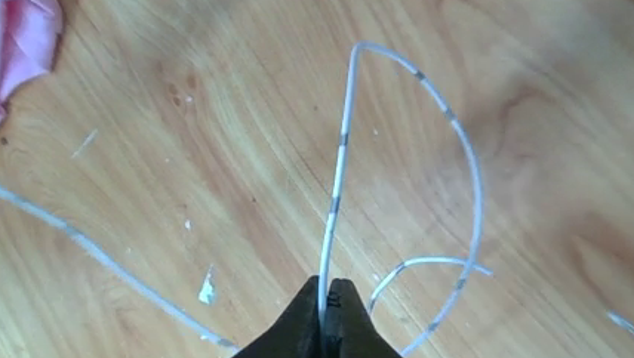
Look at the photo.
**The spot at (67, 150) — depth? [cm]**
30.8

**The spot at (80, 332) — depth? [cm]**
31.6

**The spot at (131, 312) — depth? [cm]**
29.4

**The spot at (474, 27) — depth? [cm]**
19.3

